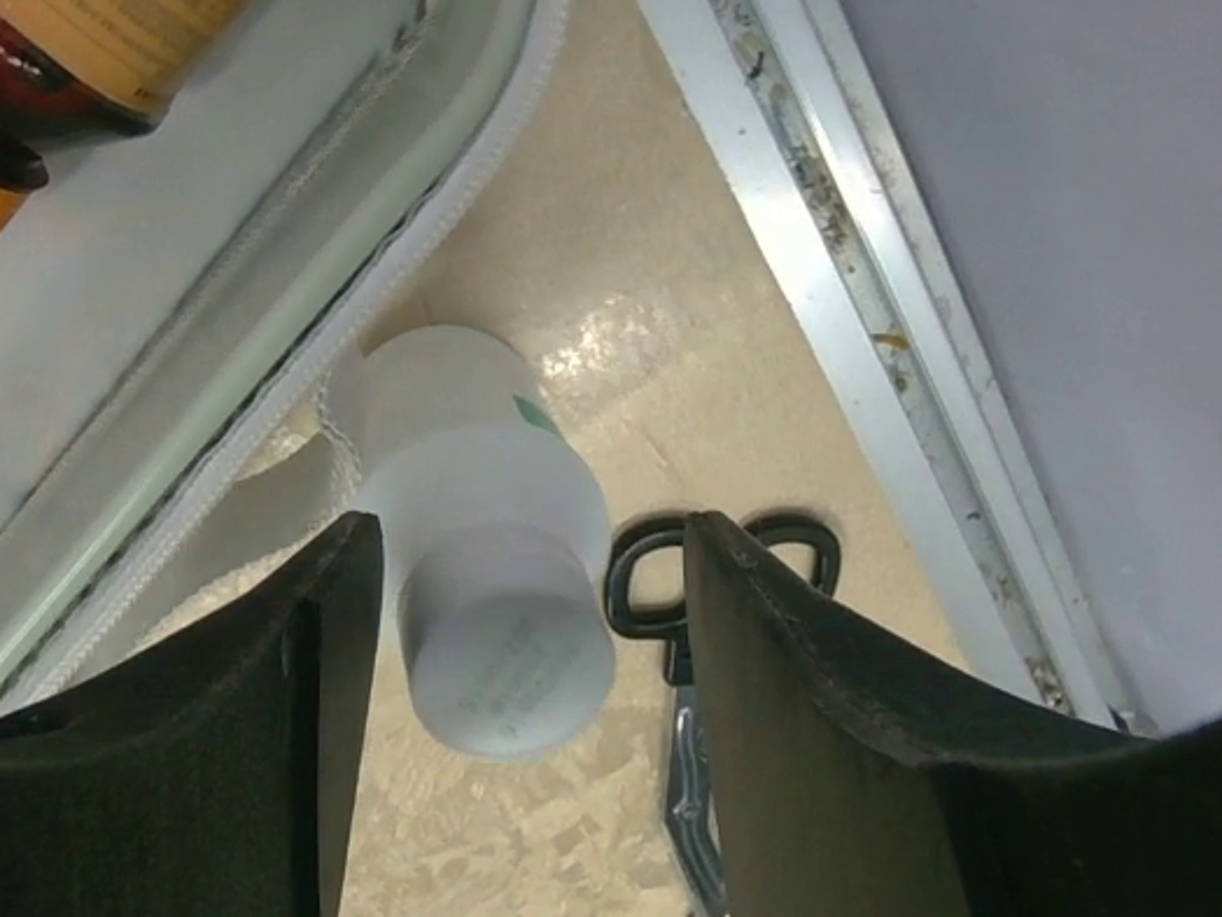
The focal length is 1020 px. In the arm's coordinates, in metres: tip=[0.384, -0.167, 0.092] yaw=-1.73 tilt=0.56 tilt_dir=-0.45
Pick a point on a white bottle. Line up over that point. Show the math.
White bottle: at (479, 488)
Where the gripper would land: (532, 528)
Error right in the picture ≈ -0.007 m
Error up in the picture ≈ 0.004 m
Picture right, in the arm's axes = (cos(yaw), sin(yaw)) = (cos(-1.73), sin(-1.73)) = (-0.159, -0.987)
Picture up, in the arm's axes = (-sin(yaw), cos(yaw)) = (0.987, -0.159)
Move = error right * picture right + error up * picture up = -0.007 * (-0.159, -0.987) + 0.004 * (0.987, -0.159) = (0.005, 0.006) m
Target = tip + move = (0.384, -0.167) + (0.005, 0.006) = (0.389, -0.161) m
Length of the move = sqrt(0.005^2 + 0.006^2) = 0.008 m
Lined up before the move (within 0.02 m)? 0.008 < 0.02, so yes
